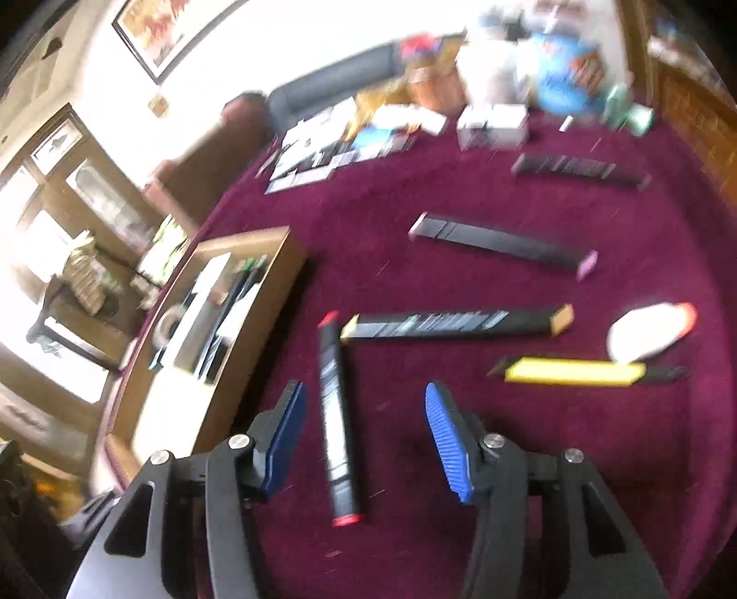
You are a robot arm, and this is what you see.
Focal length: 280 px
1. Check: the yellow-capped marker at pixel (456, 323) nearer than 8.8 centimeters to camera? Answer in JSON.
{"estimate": false}
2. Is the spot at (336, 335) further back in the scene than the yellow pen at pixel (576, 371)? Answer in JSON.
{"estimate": true}
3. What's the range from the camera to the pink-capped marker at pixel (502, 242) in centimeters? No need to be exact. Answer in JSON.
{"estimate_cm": 19}
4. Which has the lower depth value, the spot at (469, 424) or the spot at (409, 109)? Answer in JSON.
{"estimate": "spot at (469, 424)"}
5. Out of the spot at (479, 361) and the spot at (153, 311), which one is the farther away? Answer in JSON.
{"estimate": "spot at (153, 311)"}
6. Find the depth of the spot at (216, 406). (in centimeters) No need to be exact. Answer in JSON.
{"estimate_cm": 19}
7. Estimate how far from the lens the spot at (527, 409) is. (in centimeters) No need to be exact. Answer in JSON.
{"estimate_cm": 14}
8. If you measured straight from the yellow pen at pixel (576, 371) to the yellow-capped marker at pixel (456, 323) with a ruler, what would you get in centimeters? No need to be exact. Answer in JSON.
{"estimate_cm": 8}
